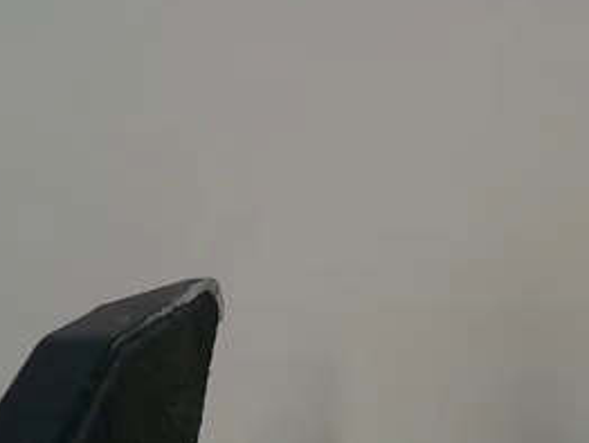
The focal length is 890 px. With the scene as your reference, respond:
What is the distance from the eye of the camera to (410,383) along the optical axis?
156mm

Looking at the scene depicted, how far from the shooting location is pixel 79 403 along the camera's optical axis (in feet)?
0.23

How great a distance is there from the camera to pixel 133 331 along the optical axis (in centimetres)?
8.1

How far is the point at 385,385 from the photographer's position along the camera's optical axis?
156 mm

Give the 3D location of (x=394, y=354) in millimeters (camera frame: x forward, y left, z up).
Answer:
(161, -18, -24)

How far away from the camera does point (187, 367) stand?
0.309ft

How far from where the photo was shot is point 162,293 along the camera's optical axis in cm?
9.9

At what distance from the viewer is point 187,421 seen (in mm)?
94

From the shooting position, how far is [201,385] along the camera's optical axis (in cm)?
9.9

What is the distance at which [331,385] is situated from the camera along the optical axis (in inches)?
6.19
